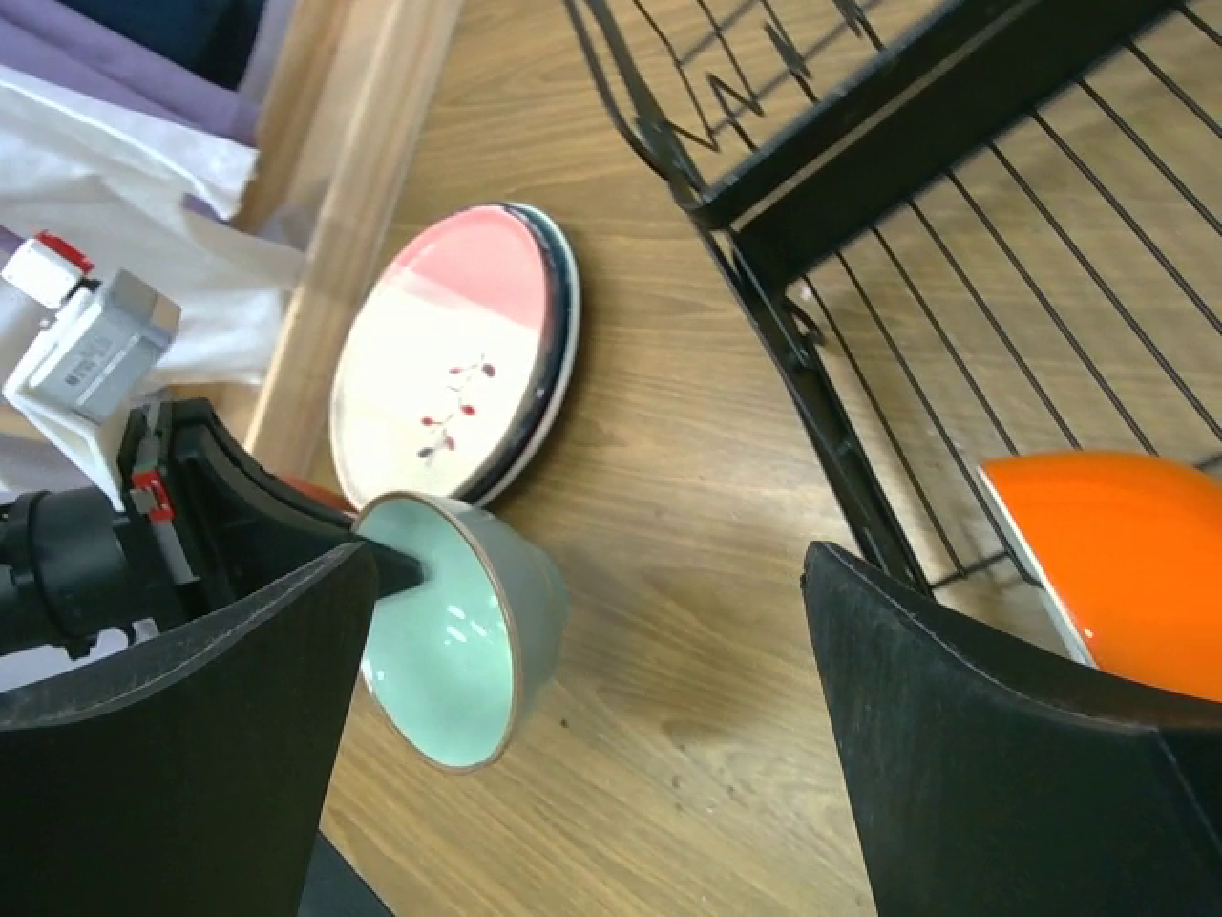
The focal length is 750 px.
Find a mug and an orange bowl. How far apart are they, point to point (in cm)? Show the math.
Mug: at (461, 648), depth ~ 34.0 cm
Orange bowl: at (1117, 530), depth ~ 16.8 cm
Difference in the image plane ~ 19.7 cm
Depth difference = 34.0 - 16.8 = 17.2 cm
Total distance = sqrt(difference in the image plane**2 + depth difference**2) = sqrt(19.7**2 + 17.2**2) = 26.2 cm
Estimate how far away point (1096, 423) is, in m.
0.272
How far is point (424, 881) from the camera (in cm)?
44.2
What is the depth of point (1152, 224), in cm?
27.4
